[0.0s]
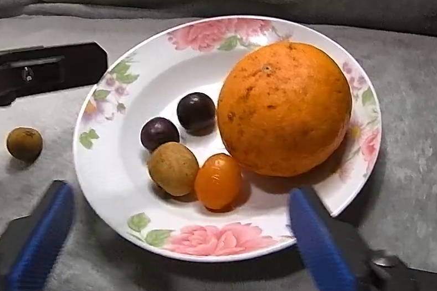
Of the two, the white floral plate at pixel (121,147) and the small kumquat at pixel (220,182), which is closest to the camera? The small kumquat.
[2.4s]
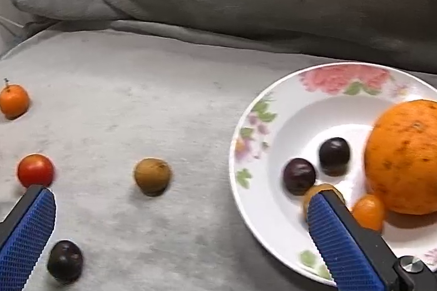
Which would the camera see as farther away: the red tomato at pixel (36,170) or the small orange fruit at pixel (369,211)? The red tomato.
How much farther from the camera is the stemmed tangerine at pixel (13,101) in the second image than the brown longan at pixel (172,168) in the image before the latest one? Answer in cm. 17.2 cm.
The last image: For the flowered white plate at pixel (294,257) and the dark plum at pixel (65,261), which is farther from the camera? The dark plum.
